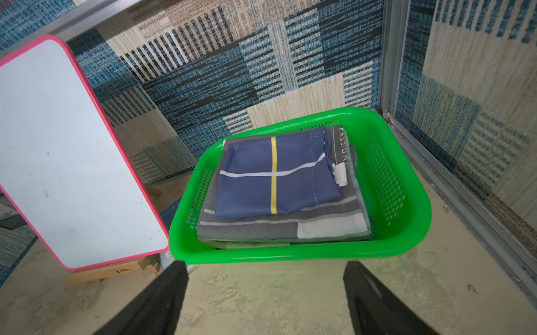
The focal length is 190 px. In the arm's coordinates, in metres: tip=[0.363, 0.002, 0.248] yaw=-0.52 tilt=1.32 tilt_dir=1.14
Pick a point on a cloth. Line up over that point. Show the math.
Cloth: pixel (277, 177)
Spot straight below the gripper: below the image
Error right in the image ≈ -0.029 m
Error up in the image ≈ 0.208 m
Image right, in the arm's axes = (cos(yaw), sin(yaw)) = (cos(-0.52), sin(-0.52)) = (0.868, -0.497)
Image up, in the arm's axes = (-sin(yaw), cos(yaw)) = (0.497, 0.868)
Move = error right × image right + error up × image up = -0.029 × (0.868, -0.497) + 0.208 × (0.497, 0.868) = (0.078, 0.195) m
Target = tip + move = (0.363, 0.002) + (0.078, 0.195) = (0.441, 0.197) m
Distance to move = √(0.078² + 0.195²) = 0.210 m
Lined up before moving (within 0.02 m)? 0.210 ≥ 0.02, so no
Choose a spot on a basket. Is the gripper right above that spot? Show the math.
Basket: pixel (398, 204)
Spot straight below the gripper: below the image
Error right in the image ≈ 0.137 m
Error up in the image ≈ 0.128 m
Image right, in the arm's axes = (cos(yaw), sin(yaw)) = (cos(-0.52), sin(-0.52)) = (0.868, -0.497)
Image up, in the arm's axes = (-sin(yaw), cos(yaw)) = (0.497, 0.868)
Move = error right × image right + error up × image up = 0.137 × (0.868, -0.497) + 0.128 × (0.497, 0.868) = (0.183, 0.043) m
Target = tip + move = (0.363, 0.002) + (0.183, 0.043) = (0.546, 0.045) m
Distance to move = √(0.183² + 0.043²) = 0.188 m
Lined up (within 0.02 m)? 0.188 ≥ 0.02, so no
